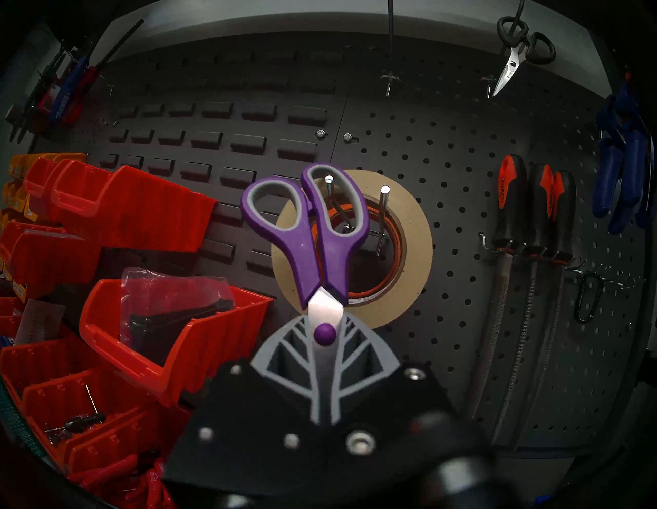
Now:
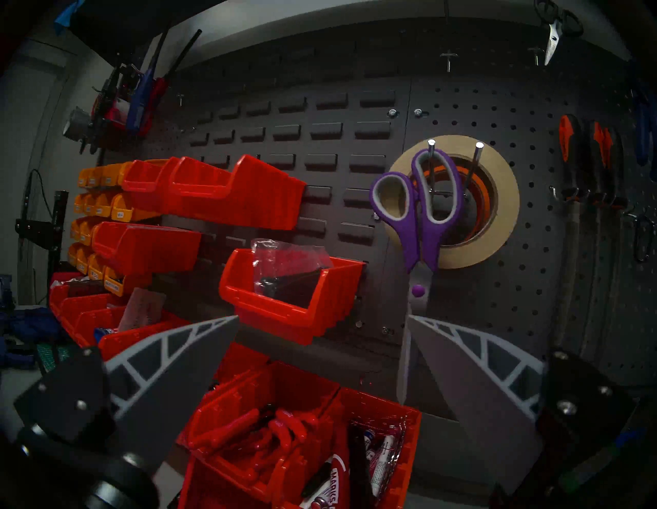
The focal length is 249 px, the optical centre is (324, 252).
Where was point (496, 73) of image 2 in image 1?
[438, 103]
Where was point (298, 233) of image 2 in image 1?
[203, 257]
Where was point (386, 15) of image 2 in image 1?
[341, 29]
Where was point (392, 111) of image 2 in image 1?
[321, 132]
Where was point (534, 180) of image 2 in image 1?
[462, 225]
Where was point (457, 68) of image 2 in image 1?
[397, 94]
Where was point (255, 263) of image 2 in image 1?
[123, 298]
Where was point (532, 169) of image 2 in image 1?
[462, 213]
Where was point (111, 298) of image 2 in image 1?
[17, 303]
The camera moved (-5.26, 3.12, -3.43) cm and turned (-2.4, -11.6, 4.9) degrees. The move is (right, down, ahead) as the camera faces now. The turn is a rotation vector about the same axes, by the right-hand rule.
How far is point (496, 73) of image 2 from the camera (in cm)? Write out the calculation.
Match in image 1: (438, 103)
Lens distortion: too large to triangulate
Depth ≈ 28.3 cm
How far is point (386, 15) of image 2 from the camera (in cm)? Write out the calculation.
Match in image 1: (341, 29)
Lens distortion: too large to triangulate
Depth ≈ 45.4 cm
